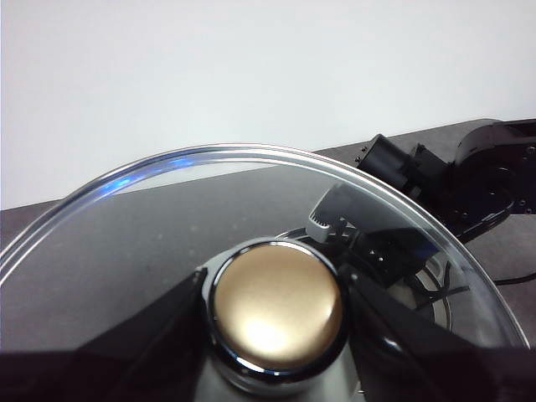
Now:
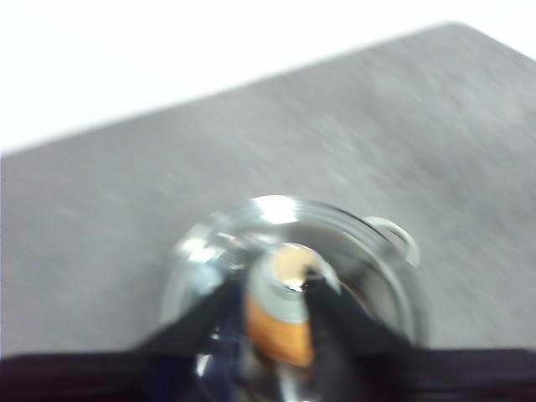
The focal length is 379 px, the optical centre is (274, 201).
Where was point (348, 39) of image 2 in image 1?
[394, 123]
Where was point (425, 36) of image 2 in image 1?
[462, 125]
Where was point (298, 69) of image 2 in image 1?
[349, 144]
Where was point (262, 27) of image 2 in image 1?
[322, 108]
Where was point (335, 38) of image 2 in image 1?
[382, 121]
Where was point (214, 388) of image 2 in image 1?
on the gripper
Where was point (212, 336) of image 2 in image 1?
on the gripper
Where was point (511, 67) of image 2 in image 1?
out of view
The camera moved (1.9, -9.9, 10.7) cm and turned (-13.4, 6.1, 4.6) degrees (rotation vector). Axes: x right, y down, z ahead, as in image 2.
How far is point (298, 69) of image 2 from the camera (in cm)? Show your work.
In image 1: (349, 144)
Lens distortion: small
With the camera's turn undone = (349, 144) rotated by (13.4, -6.1, -4.6) degrees = (303, 45)
Disparity in y = 45 - 69 = -24 px
Pixels from centre = 45 - 201 = -156 px
Depth = (focal length * move down - pixels from centre * move ahead) / disparity = (379 * (-9.9) - (-156) * 10.7) / (-24) = (-3752.1 - (-1669.2)) / (-24) = -2082.9 / (-24) = 86.8 cm
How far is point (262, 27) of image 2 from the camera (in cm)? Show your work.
In image 1: (322, 108)
Lens distortion: small
With the camera's turn undone = (322, 108) rotated by (13.4, -6.1, -4.6) degrees = (272, 5)
Disparity in y = 5 - 27 = -22 px
Pixels from centre = 5 - 201 = -196 px
Depth = (focal length * move down - pixels from centre * move ahead) / disparity = (379 * (-9.9) - (-196) * 10.7) / (-22) = (-3752.1 - (-2097.2)) / (-22) = -1654.9 / (-22) = 75.2 cm
